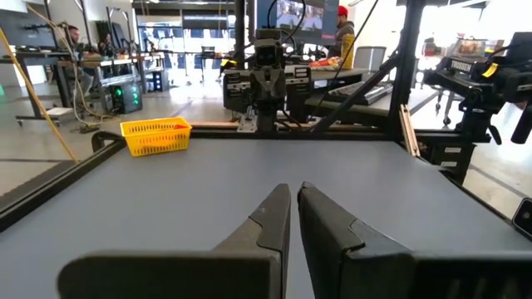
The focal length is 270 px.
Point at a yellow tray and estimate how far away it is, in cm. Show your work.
Pixel: (155, 136)
Endpoints: (126, 139), (189, 133)
Apparent span = √((189 − 126)² + (139 − 133)²) = 63 px
Physical span ≈ 13.7 cm
Depth = focal length × physical span ÷ apparent span = 270 × 13.7 ÷ 63 = 58.7 cm
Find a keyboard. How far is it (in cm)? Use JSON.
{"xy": [337, 95], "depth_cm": 90.5}
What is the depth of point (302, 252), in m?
0.328
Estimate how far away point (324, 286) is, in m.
0.074
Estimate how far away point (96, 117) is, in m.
4.152
